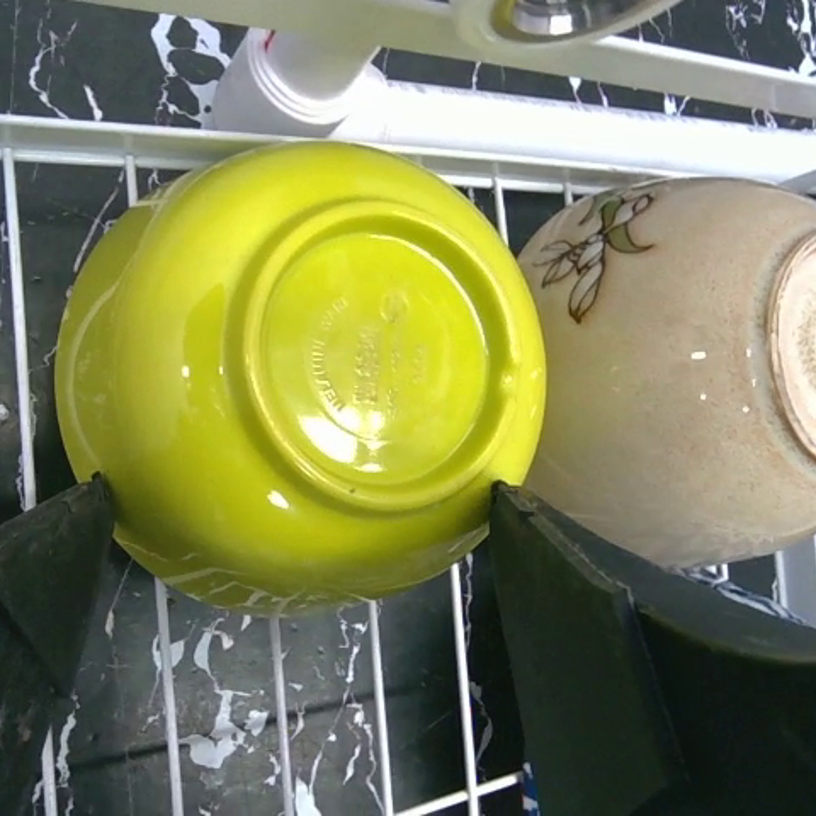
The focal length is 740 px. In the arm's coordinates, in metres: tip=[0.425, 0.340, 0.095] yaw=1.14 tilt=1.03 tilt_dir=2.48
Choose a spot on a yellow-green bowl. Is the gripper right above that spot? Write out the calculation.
Yellow-green bowl: pixel (301, 366)
Spot straight below the gripper: (295, 502)
Gap right in the image ≈ -0.005 m
Gap up in the image ≈ 0.024 m
Image right, in the arm's axes = (cos(yaw), sin(yaw)) = (cos(1.14), sin(1.14)) = (0.418, 0.909)
Image up, in the arm's axes = (-sin(yaw), cos(yaw)) = (-0.909, 0.418)
Move = gap right × image right + gap up × image up = -0.005 × (0.418, 0.909) + 0.024 × (-0.909, 0.418) = (-0.024, 0.005) m
Target = tip + move = (0.425, 0.340) + (-0.024, 0.005) = (0.401, 0.345) m
Length of the move = √((-0.024)² + 0.005²) = 0.025 m
Lined up (within 0.02 m)? 0.025 ≥ 0.02, so no
